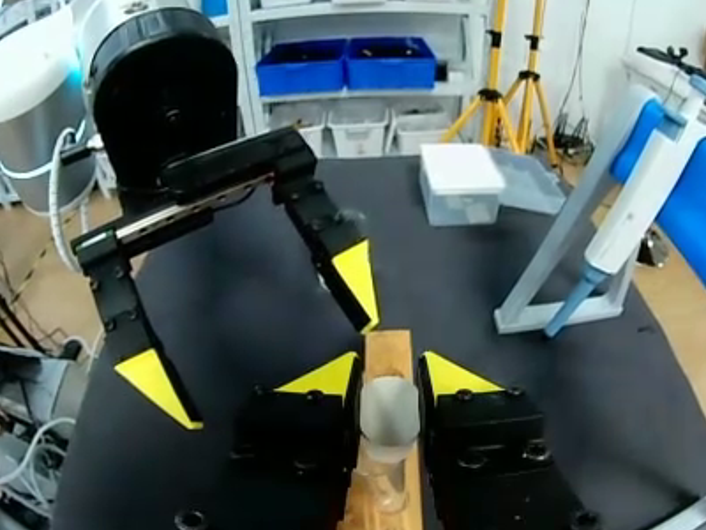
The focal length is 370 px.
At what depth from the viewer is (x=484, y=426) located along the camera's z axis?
0.257ft

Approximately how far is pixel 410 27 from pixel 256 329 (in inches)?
82.35

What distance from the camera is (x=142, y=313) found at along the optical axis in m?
0.142

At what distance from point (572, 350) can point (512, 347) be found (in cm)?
7.1

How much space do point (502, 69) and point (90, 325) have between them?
2640 millimetres

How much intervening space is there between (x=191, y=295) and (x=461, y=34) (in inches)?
84.18

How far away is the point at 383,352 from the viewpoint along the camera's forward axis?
0.281 m

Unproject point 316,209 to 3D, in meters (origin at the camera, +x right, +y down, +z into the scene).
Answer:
(-0.018, -0.027, 0.181)

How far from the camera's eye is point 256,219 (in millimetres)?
554

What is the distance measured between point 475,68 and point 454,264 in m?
1.829

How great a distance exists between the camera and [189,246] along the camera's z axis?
51.6 cm

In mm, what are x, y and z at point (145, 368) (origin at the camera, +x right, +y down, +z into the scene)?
(-83, 43, 128)

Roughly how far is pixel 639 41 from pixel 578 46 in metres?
0.583

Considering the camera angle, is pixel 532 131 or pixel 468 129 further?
pixel 532 131

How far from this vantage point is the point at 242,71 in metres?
1.575

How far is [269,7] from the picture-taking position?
1.390 m

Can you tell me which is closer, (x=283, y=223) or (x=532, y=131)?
(x=283, y=223)

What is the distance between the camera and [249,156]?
0.174 metres

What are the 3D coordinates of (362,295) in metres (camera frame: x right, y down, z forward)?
(0.004, 0.014, 0.165)

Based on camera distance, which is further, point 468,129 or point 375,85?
point 468,129

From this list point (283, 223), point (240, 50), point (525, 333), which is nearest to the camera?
point (525, 333)

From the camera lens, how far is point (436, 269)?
0.455m

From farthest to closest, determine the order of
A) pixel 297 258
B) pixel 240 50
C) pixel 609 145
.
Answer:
pixel 240 50 > pixel 297 258 > pixel 609 145
